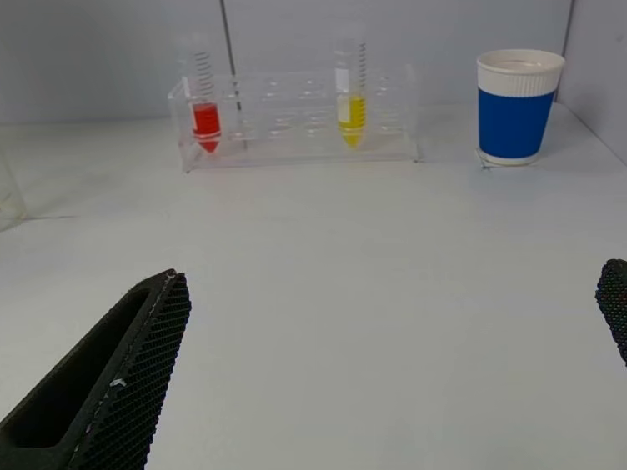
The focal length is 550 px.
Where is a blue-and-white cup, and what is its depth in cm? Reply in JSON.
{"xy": [519, 73], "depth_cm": 46.3}
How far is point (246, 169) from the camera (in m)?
0.55
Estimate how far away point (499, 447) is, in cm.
26.4
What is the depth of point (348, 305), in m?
0.36
